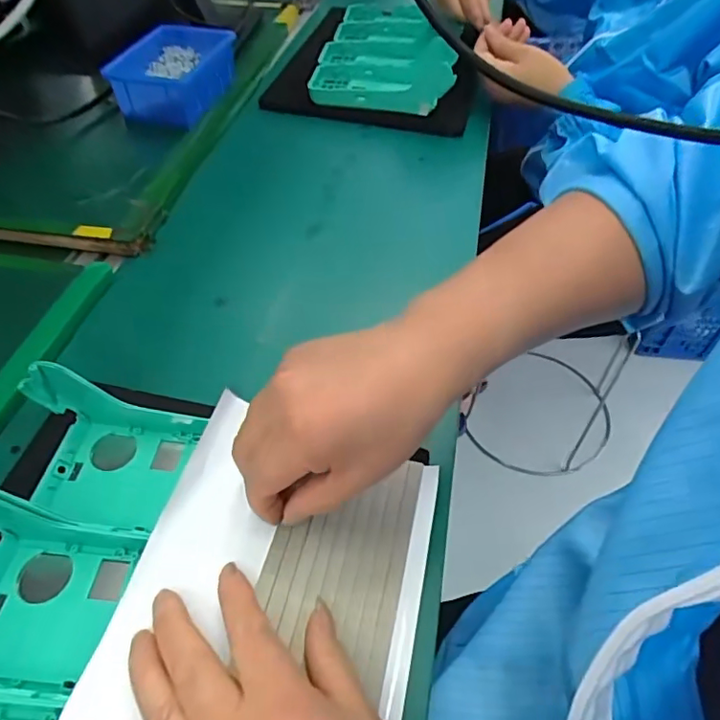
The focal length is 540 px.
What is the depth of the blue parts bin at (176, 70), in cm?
62.3
